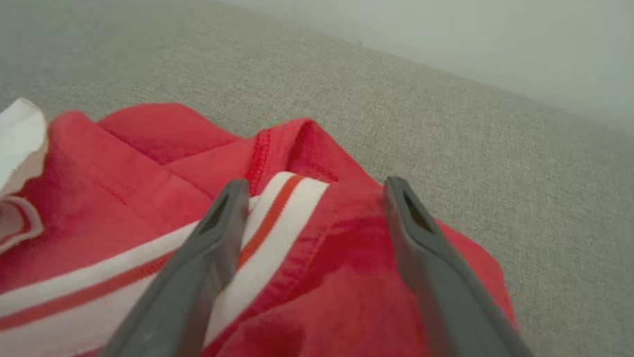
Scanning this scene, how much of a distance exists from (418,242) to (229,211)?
0.05 meters

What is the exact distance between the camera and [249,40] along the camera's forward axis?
23.8cm

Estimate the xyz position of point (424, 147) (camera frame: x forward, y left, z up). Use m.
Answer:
(0.192, -0.061, 0.018)

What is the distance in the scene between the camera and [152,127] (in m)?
0.15

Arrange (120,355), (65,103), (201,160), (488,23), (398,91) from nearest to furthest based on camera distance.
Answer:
(120,355), (201,160), (65,103), (398,91), (488,23)

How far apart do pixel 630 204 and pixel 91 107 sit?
0.30m

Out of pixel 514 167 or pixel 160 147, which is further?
pixel 514 167

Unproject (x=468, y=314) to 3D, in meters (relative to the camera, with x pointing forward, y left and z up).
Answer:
(0.066, -0.029, -0.026)

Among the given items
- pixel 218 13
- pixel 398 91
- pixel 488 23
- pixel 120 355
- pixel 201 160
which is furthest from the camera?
pixel 488 23

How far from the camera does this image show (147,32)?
0.740 feet

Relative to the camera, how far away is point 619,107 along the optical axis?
1.109 feet

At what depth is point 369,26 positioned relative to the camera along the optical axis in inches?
15.03

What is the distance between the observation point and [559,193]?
0.603 feet

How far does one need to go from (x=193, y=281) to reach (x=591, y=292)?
0.555ft

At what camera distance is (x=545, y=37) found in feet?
1.04

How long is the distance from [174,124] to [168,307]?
0.328 ft

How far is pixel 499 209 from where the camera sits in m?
0.17

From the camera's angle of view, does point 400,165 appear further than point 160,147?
Yes

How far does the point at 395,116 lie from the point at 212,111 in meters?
0.11

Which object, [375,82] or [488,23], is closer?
[375,82]

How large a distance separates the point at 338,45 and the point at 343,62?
0.090 feet

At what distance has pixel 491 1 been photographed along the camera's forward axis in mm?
313

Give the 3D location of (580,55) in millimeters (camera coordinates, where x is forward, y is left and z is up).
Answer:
(317, -262, 121)
